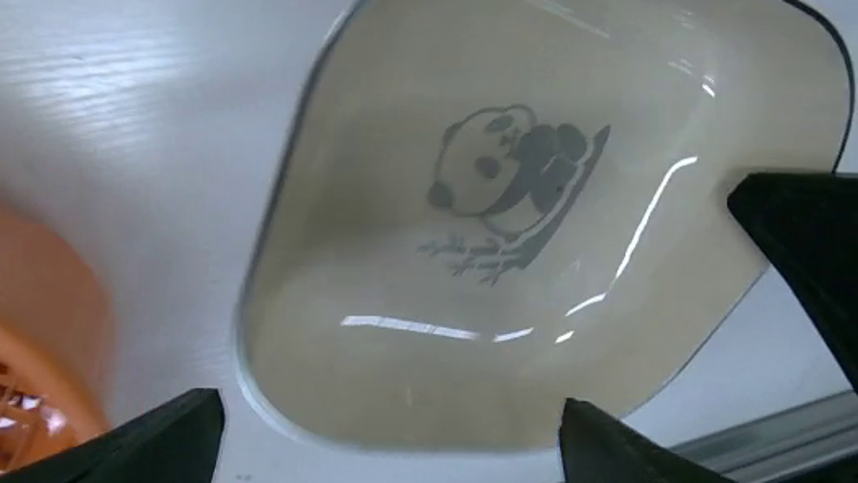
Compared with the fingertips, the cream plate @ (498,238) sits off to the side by 3.1 centimetres to the right.
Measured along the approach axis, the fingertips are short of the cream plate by 6.2 centimetres.
